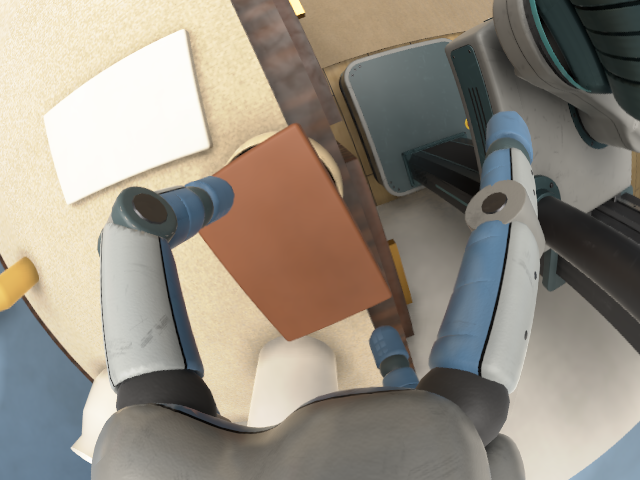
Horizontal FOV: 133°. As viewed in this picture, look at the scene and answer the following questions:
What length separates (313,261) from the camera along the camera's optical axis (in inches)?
9.26

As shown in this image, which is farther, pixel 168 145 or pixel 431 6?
pixel 431 6

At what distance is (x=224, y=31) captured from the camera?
21.5 cm

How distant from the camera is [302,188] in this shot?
0.208m

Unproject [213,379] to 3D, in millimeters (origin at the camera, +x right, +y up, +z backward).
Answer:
(-191, -250, -427)

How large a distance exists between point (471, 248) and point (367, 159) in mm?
1145

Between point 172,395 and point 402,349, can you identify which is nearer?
point 172,395

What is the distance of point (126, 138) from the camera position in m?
0.245

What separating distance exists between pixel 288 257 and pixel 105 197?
0.880ft

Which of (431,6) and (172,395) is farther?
(431,6)

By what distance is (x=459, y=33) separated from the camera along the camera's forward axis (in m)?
0.886

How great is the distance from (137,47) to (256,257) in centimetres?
27.9

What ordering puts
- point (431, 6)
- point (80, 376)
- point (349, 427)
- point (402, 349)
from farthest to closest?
point (80, 376) → point (431, 6) → point (402, 349) → point (349, 427)

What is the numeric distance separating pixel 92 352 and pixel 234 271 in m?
0.492

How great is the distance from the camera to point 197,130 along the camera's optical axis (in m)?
0.249

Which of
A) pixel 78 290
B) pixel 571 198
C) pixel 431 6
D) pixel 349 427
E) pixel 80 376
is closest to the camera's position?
pixel 349 427

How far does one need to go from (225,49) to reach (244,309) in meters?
0.318

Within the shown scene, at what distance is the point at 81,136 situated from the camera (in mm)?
236

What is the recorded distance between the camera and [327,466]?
23mm

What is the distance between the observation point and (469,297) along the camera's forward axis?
0.054m

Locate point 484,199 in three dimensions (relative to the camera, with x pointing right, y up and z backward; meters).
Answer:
(0.049, 0.012, -0.072)

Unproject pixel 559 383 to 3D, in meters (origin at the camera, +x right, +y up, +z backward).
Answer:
(0.394, -0.236, -0.288)

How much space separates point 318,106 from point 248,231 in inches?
5.98
